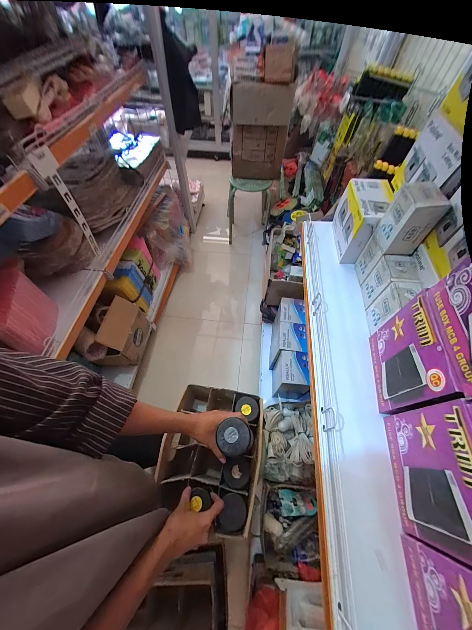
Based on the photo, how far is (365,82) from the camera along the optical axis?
0.759 m

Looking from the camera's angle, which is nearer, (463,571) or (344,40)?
(463,571)

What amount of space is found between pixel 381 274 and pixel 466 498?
14.63 inches

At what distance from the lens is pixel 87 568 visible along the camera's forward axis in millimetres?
192

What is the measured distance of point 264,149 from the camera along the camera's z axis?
1.369m

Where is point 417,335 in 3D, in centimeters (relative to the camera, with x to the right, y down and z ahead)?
(27.0, 3.1, 32.6)

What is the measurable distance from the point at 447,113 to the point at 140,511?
0.820 m

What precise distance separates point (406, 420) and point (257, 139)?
1576 mm

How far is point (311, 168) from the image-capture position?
6.583 feet

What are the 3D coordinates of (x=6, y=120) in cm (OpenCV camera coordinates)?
(-63.2, -53.4, 60.4)

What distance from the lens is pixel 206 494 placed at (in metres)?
0.463

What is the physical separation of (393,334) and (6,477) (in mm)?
515

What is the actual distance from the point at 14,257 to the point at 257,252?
5.556 feet

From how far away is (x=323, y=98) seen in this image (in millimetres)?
1533

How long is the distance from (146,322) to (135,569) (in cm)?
103.4

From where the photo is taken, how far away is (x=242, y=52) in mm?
1002

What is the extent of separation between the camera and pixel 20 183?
55.8 centimetres

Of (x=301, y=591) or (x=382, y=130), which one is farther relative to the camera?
(x=382, y=130)

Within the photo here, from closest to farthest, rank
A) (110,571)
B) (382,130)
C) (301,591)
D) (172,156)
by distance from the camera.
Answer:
1. (110,571)
2. (301,591)
3. (382,130)
4. (172,156)

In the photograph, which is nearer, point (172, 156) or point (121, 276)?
point (121, 276)

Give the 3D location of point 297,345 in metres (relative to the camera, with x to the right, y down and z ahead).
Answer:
(0.256, 0.126, 0.911)

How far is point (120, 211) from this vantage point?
1079 mm

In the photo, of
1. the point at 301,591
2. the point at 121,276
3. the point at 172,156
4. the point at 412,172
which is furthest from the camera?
the point at 172,156
